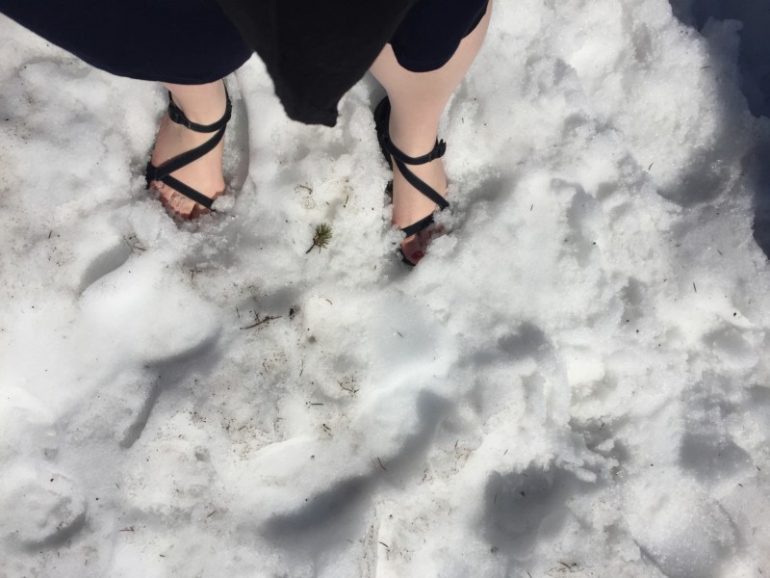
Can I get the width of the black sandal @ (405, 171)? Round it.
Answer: 8 cm
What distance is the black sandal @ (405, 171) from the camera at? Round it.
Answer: 83 cm
